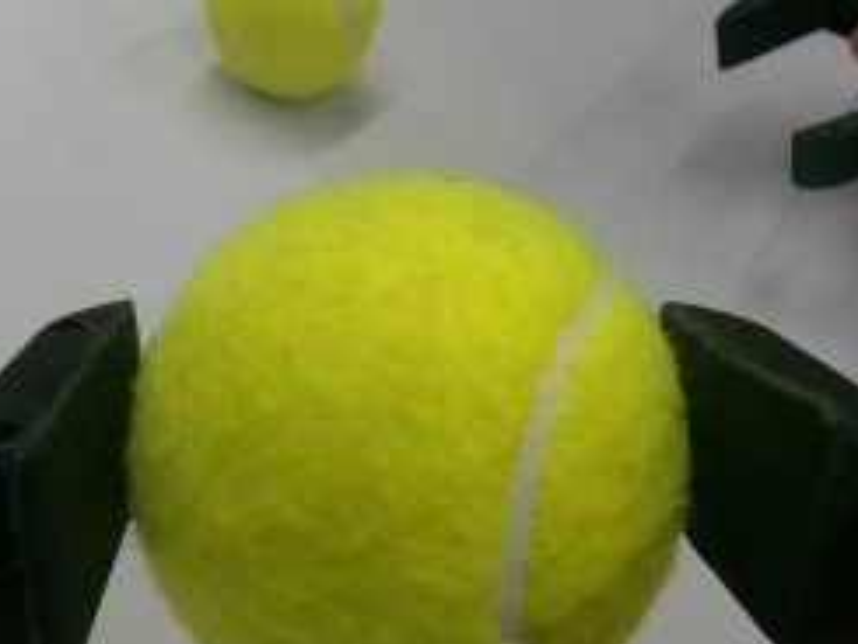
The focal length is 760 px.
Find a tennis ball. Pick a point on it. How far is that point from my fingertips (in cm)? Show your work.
Where the fingertips would meet: pixel (379, 387), depth ≈ 10.8 cm
Tennis ball: pixel (411, 428), depth ≈ 7.6 cm
Ahead = object depth - fingertip depth = 7.6 - 10.8 = -3.2 cm
Right of the fingertips ≈ 0.2 cm
Down from the fingertips ≈ 0.5 cm
Distance = sqrt(ahead^2 + right^2 + down^2) = sqrt((-3.2)^2 + 0.2^2 + 0.5^2) = 3.2 cm
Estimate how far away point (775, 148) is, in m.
0.35
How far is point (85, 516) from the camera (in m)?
0.09
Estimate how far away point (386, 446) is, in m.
0.08
